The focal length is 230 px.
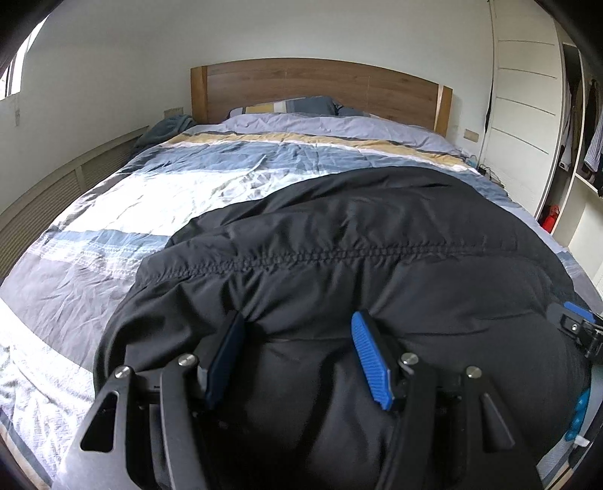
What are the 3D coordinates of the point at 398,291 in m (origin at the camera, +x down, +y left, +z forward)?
(0.021, -0.056, 0.122)

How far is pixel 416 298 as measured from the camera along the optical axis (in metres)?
0.117

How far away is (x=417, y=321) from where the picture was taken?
0.112m

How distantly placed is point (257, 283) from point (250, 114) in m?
1.324

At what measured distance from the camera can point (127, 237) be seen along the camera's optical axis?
33.9cm

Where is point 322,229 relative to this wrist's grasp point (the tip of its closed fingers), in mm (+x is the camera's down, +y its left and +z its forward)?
(-49, -14, 10)

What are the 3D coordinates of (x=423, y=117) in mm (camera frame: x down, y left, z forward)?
(-984, -905, 1289)

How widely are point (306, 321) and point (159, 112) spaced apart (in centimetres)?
193.6

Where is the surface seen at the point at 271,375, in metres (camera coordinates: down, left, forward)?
(0.058, 0.013, 0.099)

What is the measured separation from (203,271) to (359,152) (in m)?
0.877

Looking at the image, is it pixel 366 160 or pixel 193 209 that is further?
pixel 366 160

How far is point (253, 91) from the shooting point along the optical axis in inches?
48.72

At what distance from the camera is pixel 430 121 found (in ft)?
4.261

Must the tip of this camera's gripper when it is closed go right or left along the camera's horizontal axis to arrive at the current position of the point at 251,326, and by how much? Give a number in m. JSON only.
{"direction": "left", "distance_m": 0.025}

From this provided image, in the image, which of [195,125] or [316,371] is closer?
[316,371]

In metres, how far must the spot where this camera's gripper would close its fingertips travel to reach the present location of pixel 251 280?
0.033

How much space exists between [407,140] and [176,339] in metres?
1.354

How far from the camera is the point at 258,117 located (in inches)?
44.05

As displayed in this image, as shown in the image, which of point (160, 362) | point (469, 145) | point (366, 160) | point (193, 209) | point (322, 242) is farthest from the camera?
point (469, 145)

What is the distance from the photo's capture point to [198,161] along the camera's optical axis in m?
0.679

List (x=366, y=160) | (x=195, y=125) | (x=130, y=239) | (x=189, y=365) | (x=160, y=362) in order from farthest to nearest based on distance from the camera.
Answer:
1. (x=195, y=125)
2. (x=366, y=160)
3. (x=130, y=239)
4. (x=160, y=362)
5. (x=189, y=365)

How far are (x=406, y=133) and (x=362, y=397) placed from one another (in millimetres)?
1384

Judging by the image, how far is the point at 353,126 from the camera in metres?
1.095

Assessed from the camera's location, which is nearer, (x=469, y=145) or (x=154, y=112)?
(x=154, y=112)

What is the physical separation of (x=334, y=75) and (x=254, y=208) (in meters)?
1.473

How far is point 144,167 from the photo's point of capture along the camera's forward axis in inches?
26.04

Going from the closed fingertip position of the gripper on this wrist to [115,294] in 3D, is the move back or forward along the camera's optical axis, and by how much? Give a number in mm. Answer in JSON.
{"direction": "forward", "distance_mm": 108}
